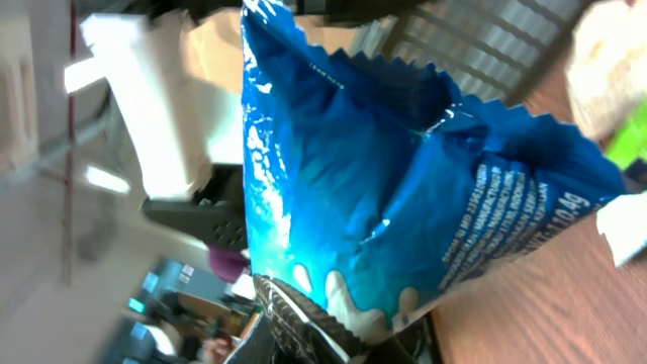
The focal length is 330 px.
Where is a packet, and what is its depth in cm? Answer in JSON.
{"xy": [414, 183], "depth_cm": 6.1}
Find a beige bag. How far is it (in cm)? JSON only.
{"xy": [608, 67], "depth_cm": 35.1}
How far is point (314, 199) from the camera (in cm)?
6.3
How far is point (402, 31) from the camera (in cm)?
46.7
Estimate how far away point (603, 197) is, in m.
0.063
